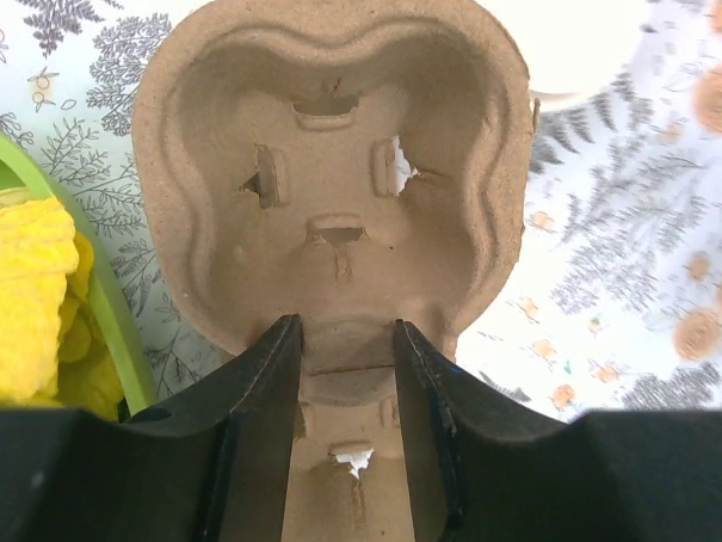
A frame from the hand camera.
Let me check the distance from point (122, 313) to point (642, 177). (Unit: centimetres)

Approx. 34.9 centimetres

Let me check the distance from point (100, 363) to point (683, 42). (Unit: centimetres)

Approx. 41.8 centimetres

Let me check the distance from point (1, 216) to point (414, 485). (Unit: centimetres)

Approx. 19.3 centimetres

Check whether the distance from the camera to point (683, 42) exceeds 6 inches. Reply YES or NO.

YES

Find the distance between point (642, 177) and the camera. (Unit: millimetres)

Approx. 331 millimetres

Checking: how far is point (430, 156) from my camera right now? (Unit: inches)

Approx. 6.0 inches

